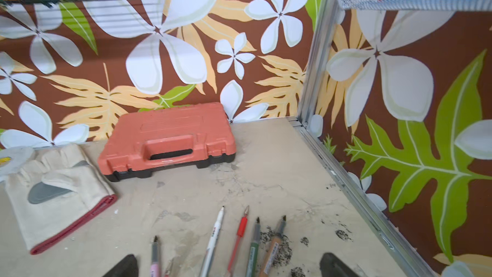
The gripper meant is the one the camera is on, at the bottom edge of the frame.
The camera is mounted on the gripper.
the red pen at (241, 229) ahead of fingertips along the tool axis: 14.9 cm
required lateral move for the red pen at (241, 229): right
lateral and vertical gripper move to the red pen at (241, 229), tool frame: right by 2.1 cm; down by 13.0 cm
